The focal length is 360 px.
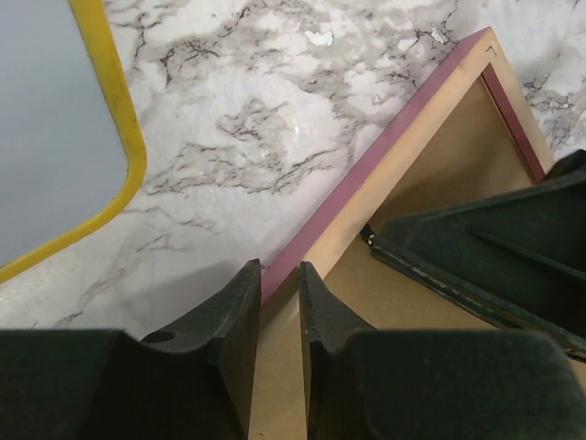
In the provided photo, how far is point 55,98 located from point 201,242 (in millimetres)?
82

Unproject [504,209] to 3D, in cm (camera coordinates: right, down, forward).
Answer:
(8.3, -0.6, 14.2)

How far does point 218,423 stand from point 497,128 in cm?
23.6

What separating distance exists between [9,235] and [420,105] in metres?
0.184

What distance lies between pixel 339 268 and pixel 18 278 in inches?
5.04

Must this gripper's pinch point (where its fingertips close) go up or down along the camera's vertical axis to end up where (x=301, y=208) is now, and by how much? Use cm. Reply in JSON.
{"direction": "up", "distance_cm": 2.7}

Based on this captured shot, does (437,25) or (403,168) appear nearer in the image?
(403,168)

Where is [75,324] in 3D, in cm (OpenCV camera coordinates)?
(-8.2, 3.7, 13.1)

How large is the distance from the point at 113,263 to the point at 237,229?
51 millimetres

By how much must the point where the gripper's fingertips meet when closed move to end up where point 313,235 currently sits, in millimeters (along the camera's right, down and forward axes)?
(15, -14, 14)

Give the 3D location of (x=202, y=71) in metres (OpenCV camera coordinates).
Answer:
(-0.039, -0.064, 0.150)

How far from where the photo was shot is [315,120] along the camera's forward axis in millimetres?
176

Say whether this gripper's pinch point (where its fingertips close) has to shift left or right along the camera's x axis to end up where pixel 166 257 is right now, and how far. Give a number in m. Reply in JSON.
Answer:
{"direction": "left", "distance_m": 0.046}

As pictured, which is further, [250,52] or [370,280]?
[370,280]

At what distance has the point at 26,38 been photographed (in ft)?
0.220

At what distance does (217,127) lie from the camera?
0.154 m

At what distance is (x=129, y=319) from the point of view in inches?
5.51

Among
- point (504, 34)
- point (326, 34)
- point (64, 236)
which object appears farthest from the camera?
point (504, 34)

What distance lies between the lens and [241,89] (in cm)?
15.8

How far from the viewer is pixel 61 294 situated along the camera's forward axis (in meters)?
0.129

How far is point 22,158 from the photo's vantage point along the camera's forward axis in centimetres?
8.4

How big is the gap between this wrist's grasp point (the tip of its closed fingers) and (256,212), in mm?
31

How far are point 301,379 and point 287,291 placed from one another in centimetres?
4.7

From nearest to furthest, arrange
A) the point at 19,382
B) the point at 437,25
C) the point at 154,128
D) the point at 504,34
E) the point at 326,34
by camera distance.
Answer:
the point at 19,382 < the point at 154,128 < the point at 326,34 < the point at 437,25 < the point at 504,34

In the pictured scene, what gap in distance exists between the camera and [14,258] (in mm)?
106

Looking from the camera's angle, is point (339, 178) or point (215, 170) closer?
point (215, 170)

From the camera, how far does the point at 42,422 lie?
0.095 ft
